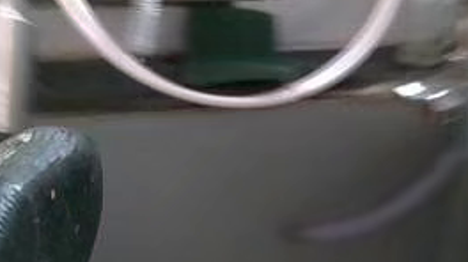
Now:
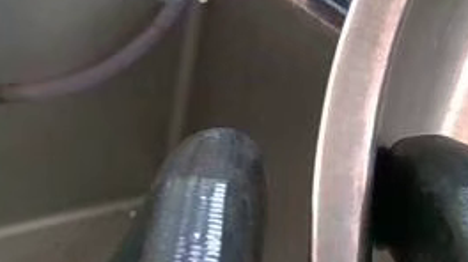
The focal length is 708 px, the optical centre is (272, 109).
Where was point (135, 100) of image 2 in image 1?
[411, 241]
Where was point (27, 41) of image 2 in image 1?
[319, 186]
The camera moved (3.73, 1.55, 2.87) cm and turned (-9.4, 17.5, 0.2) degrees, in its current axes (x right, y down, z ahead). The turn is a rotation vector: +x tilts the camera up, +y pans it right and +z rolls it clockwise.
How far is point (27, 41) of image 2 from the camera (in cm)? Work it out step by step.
In image 1: (319, 186)
Lens distortion: small
Corrected for the turn = (319, 186) rotated by (9.4, -17.5, -0.2) degrees = (99, 69)
Parallax in x = 99 - 27 = 72 px
Pixels from centre = 99 - 272 = -173 px
Depth = (focal length · move right - pixels from centre · move ahead) / parallax = (708 · 3.73 - (-173) · 2.87) / 72 = (2640.84 - (-496.51)) / 72 = 3137.35 / 72 = 43.6 cm
